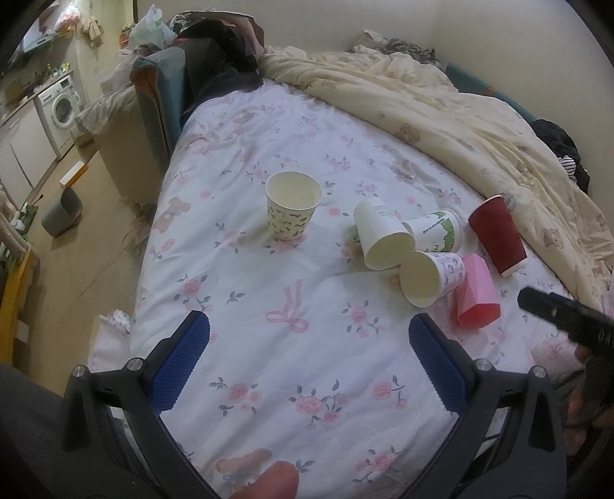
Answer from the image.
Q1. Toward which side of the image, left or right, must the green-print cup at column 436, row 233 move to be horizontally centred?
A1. left

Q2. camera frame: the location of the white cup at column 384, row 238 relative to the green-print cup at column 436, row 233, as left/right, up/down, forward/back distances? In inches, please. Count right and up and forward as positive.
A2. -3.3, -0.3, -0.9

